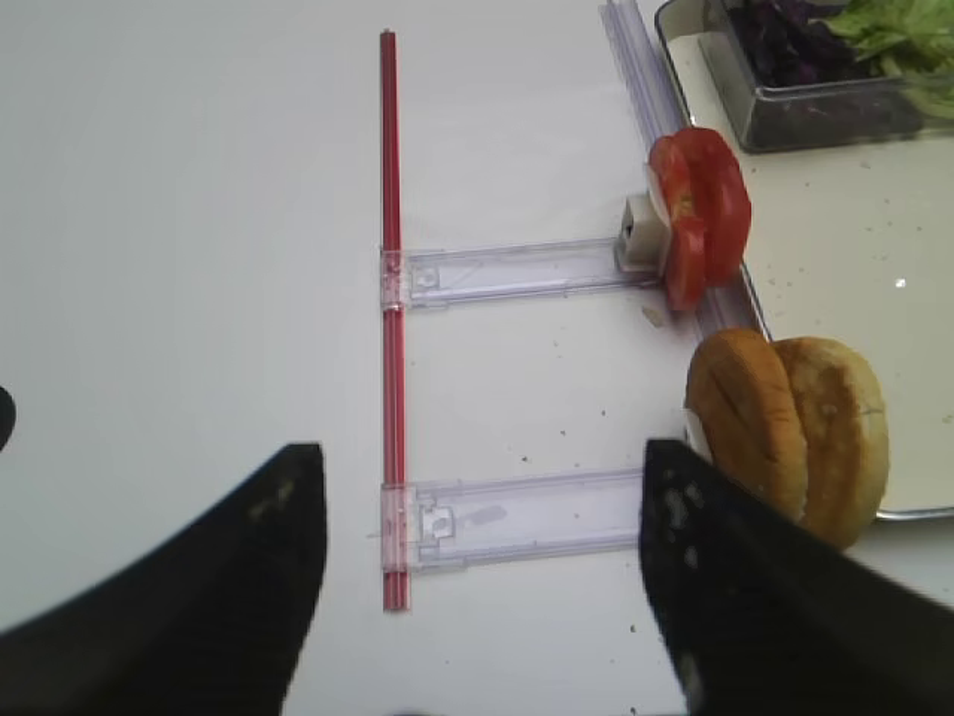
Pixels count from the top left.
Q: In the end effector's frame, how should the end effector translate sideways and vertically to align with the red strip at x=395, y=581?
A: Left by 3.6 cm / down by 15.1 cm
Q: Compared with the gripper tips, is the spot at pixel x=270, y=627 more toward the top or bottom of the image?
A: Bottom
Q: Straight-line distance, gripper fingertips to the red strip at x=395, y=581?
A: About 21.8 cm
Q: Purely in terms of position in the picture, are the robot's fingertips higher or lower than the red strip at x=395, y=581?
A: Higher
